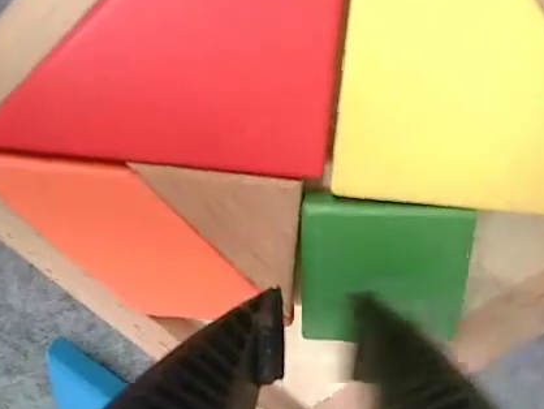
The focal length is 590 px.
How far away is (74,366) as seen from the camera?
152 mm

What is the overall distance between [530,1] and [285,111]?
47mm

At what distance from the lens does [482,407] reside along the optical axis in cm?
9.0

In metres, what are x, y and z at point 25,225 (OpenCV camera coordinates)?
(-0.052, 0.005, 0.130)

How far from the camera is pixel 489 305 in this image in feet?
0.446

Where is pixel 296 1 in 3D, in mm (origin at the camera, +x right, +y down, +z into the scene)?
(4, -34, 101)

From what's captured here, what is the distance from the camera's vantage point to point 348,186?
0.118 metres

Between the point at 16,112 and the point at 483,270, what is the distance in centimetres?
10.3

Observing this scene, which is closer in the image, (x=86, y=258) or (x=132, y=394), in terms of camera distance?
(x=132, y=394)

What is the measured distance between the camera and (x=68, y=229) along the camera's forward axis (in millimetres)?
128

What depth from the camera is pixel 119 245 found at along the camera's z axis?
0.129 meters

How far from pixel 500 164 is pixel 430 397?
48mm

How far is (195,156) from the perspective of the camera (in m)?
0.116

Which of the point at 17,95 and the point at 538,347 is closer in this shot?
the point at 17,95

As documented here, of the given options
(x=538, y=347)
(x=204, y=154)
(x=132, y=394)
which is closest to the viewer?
(x=132, y=394)

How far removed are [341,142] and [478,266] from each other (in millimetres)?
45

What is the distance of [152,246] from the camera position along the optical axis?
5.05 inches

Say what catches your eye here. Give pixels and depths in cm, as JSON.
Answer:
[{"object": "small tan triangle", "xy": [231, 218], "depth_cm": 12.3}, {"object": "green wooden square", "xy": [388, 262], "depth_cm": 12.3}, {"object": "big red triangle", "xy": [207, 46], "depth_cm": 10.6}, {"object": "square wooden tray", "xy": [48, 41], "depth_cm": 10.9}, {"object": "big yellow triangle", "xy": [466, 86], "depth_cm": 10.7}, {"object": "orange parallelogram", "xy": [116, 218], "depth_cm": 12.5}]
